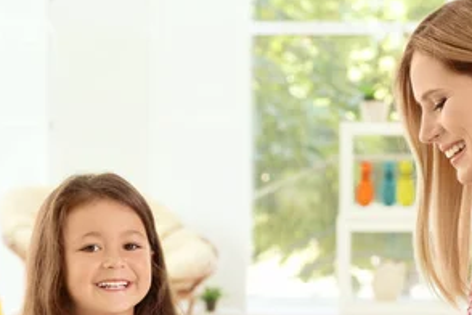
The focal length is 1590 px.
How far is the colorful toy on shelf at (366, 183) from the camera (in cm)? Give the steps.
Edges: (366, 161), (364, 206)
True span ≈ 24.1 cm
Span in pixels = √((366 − 364)² + (206 − 161)²) = 45 px
Distance = focal length × true span / span in pixels = 1590 × 24.1 / 45 = 851.5 cm
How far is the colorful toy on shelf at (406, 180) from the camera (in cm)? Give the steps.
Edges: (406, 159), (405, 206)
True span ≈ 24.7 cm
Span in pixels = √((406 − 405)² + (206 − 159)²) = 47 px
Distance = focal length × true span / span in pixels = 1590 × 24.7 / 47 = 835.6 cm
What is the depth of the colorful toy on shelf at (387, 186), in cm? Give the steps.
Edges: (387, 161), (387, 205)
True span ≈ 23.5 cm
Span in pixels = 205 − 161 = 44 px
Distance = focal length × true span / span in pixels = 1590 × 23.5 / 44 = 849.2 cm
